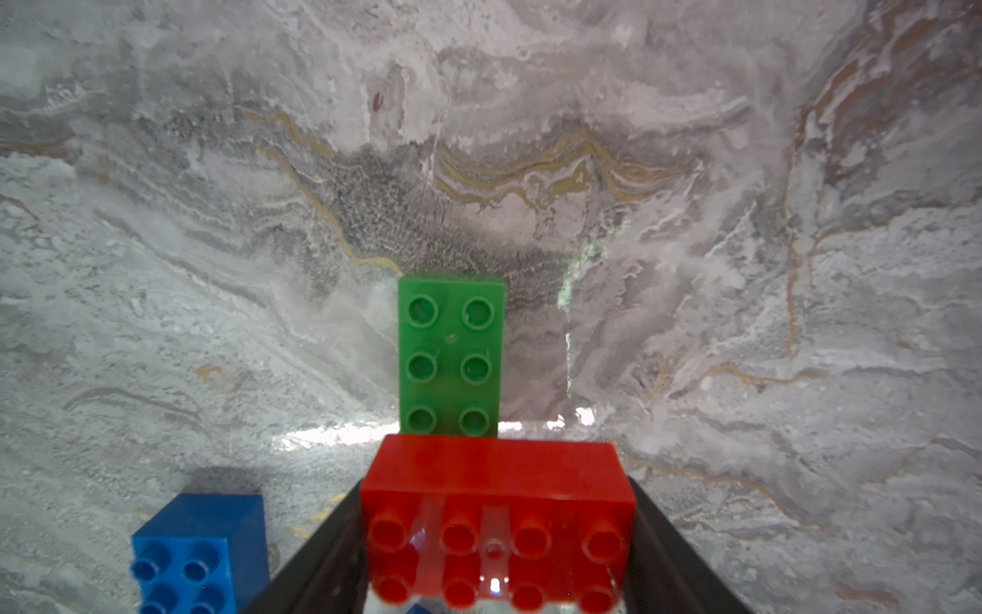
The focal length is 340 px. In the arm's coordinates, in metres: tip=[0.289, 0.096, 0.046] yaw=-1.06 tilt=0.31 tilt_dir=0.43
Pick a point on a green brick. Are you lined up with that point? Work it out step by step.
Green brick: at (452, 351)
Going straight down, the gripper lands at: (493, 497)
Gap right in the image ≈ -0.012 m
Gap up in the image ≈ 0.035 m
Image right, in the arm's axes = (cos(yaw), sin(yaw)) = (cos(-1.06), sin(-1.06)) = (0.489, -0.872)
Image up, in the arm's axes = (-sin(yaw), cos(yaw)) = (0.872, 0.489)
Move = gap right · image right + gap up · image up = -0.012 · (0.489, -0.872) + 0.035 · (0.872, 0.489) = (0.025, 0.028) m
New position = tip + move = (0.289, 0.096) + (0.025, 0.028) = (0.314, 0.124) m
Length of the move = √(0.025² + 0.028²) = 0.038 m
Lined up (within 0.02 m)? 0.038 ≥ 0.02, so no
